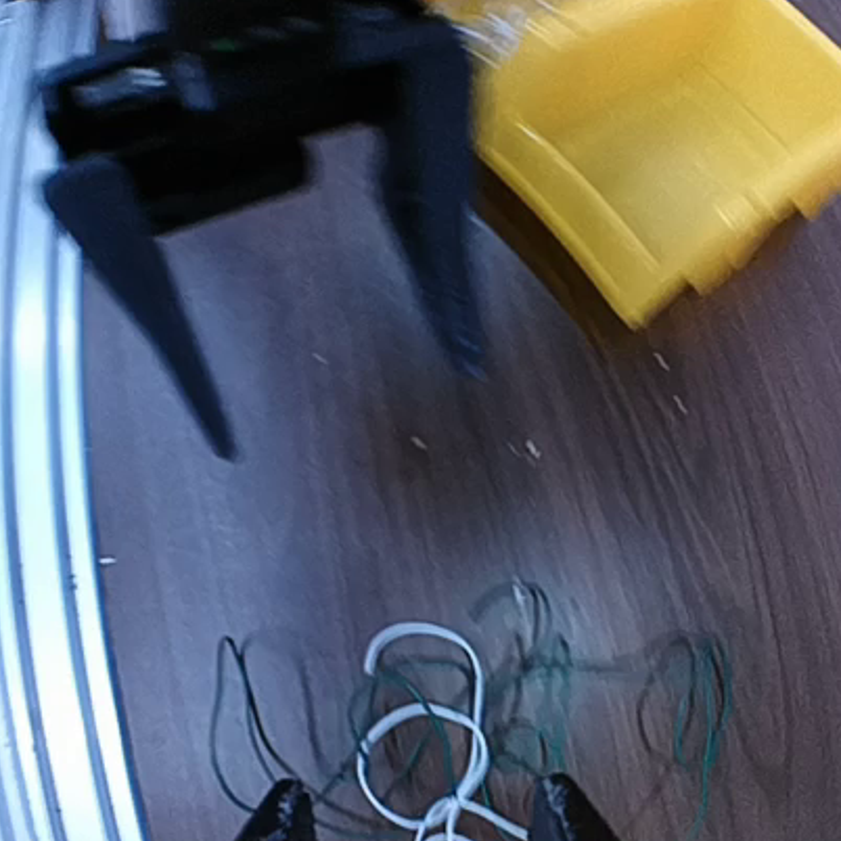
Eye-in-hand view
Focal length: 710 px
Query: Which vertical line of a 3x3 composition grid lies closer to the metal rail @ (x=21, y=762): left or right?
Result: Left
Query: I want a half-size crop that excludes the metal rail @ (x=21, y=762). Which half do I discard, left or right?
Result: Left
